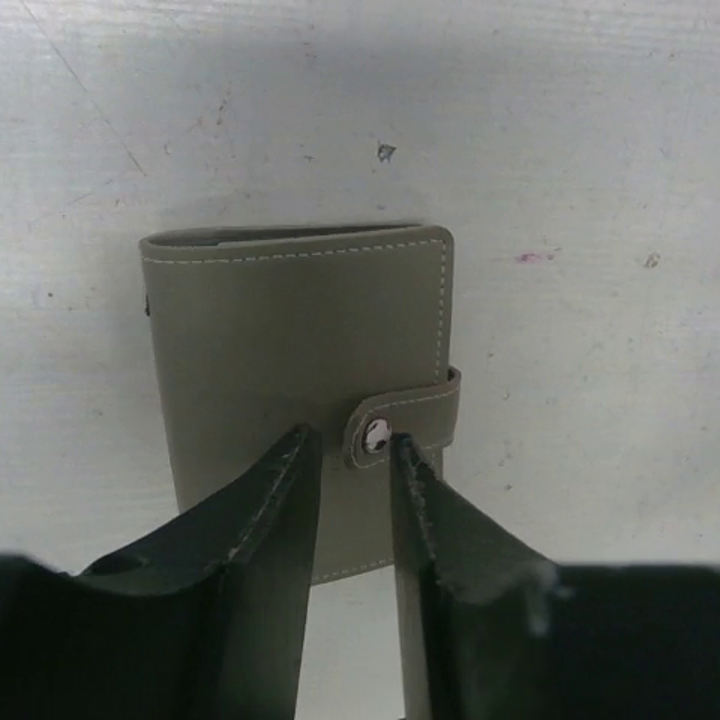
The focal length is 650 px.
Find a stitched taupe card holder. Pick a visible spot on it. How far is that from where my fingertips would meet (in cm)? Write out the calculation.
Where the fingertips would meet: at (352, 442), depth ≈ 14.9 cm
Stitched taupe card holder: at (300, 314), depth ≈ 16.0 cm
Forward = object depth - fingertip depth = 16.0 - 14.9 = 1.1 cm
Right of the fingertips ≈ -1.3 cm
Down from the fingertips ≈ -3.0 cm
Total distance = sqrt(forward^2 + right^2 + down^2) = sqrt(1.1^2 + (-1.3)^2 + (-3.0)^2) = 3.4 cm
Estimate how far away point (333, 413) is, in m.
0.17
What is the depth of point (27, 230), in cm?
15.7
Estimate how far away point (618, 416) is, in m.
0.23
